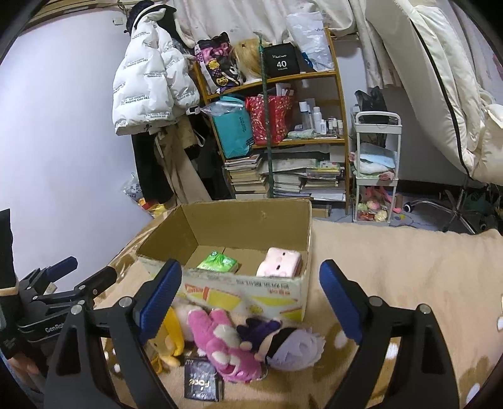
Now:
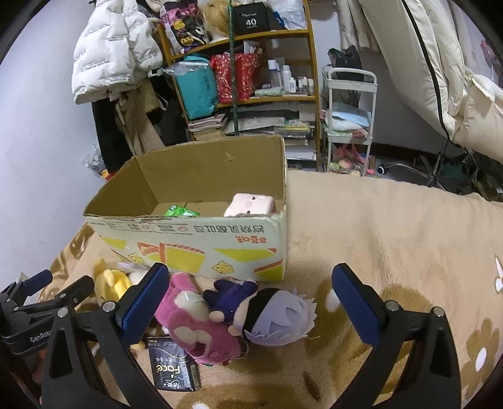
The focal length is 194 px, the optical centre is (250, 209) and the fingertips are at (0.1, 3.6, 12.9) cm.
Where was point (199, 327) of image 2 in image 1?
[231, 353]
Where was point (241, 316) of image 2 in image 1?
[265, 347]
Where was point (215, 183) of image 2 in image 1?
[251, 235]
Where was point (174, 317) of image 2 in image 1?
[212, 344]
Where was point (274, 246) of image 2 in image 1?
[296, 297]
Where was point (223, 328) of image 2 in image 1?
[250, 355]
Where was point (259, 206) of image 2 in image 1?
[287, 262]
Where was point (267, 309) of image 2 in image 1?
[286, 343]
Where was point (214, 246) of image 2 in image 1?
[249, 294]
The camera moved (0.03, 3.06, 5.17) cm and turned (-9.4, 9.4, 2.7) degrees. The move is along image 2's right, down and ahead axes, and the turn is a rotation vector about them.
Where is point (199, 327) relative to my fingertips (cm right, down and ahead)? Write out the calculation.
Match in image 1: (231, 353)
Lens distortion: too large to triangulate
Depth ≈ 14.4 cm
Right of the camera ≈ -4.6 cm
Down from the camera ≈ 10.5 cm
Offset = (right, down, depth) - fingertips = (-4.6, 10.5, 14.4) - (0.1, 3.6, 12.9) = (-4.7, 6.9, 1.5) cm
If I closed now, would that point be between the fingertips? no
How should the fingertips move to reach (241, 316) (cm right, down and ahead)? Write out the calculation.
Match in image 1: (265, 347)
Lens distortion: too large to triangulate
Depth ≈ 14.9 cm
Right of the camera ≈ -0.8 cm
Down from the camera ≈ 9.3 cm
Offset = (right, down, depth) - fingertips = (-0.8, 9.3, 14.9) - (0.1, 3.6, 12.9) = (-0.9, 5.7, 2.0) cm
If I closed now, would that point be between the fingertips? no
